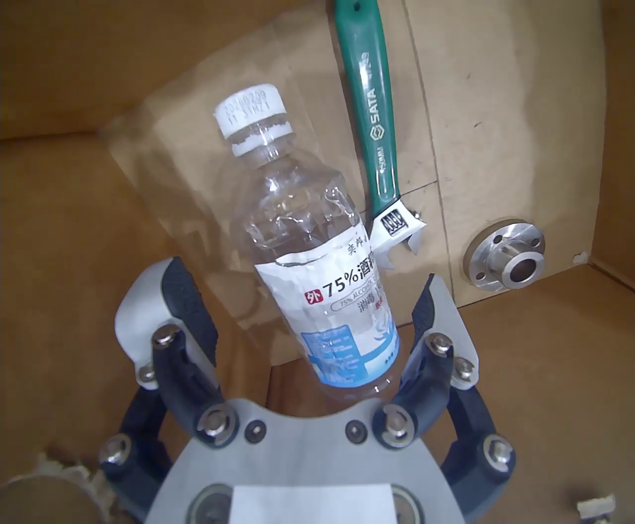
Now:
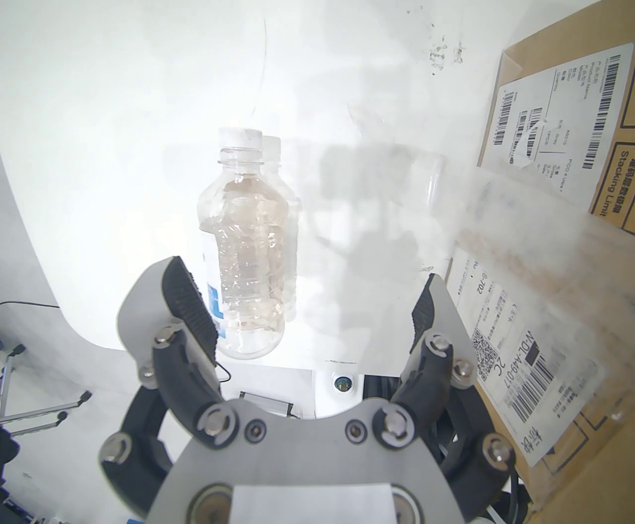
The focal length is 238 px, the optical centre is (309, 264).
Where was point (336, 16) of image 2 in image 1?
out of view
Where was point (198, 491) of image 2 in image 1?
on the gripper
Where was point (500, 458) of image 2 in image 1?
on the gripper
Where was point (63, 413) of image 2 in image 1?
hidden
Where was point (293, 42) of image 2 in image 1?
out of view
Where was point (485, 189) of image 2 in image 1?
hidden
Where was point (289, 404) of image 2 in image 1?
hidden
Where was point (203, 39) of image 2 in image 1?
out of view
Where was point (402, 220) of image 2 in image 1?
hidden
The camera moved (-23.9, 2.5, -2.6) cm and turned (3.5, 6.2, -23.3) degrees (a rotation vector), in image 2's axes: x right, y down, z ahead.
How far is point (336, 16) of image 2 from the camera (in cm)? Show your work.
Same point in image 1: out of view, so can't triangulate
Depth by eye ≈ 15.1 cm
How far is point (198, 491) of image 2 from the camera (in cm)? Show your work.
Same point in image 1: it moves with the camera, so can't triangulate
Depth by eye ≈ 4.7 cm
